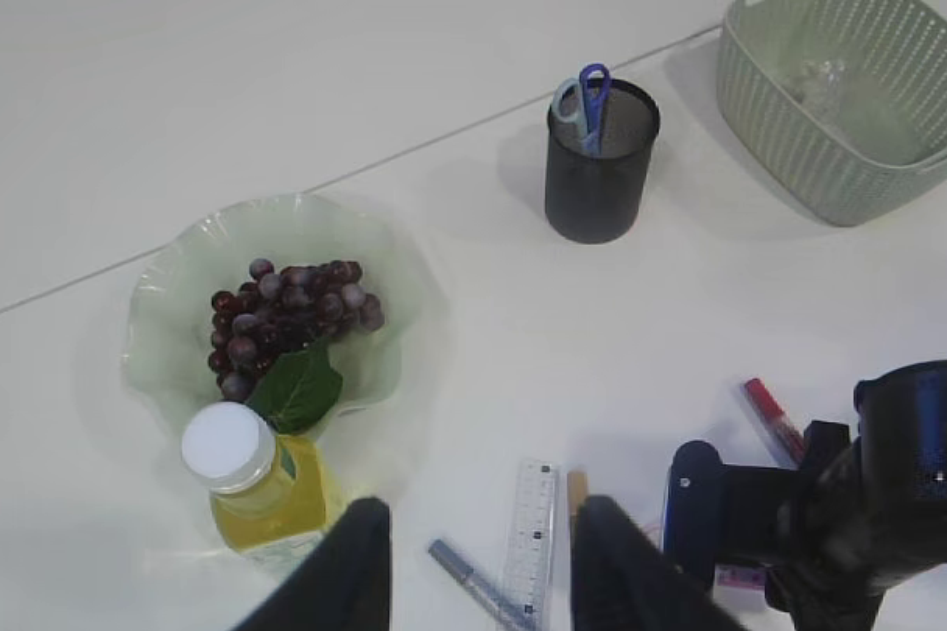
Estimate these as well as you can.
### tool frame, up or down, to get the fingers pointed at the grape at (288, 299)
For pointing at the grape at (288, 299), the required vertical shift in the gripper's own frame is down.

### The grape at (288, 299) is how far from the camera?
From the lens, the grape at (288, 299) is about 21.2 in away.

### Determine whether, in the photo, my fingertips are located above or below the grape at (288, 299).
The fingertips appear below the grape at (288, 299) in the photo.

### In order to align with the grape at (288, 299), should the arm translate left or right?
To reach the grape at (288, 299), the hand has to go left.

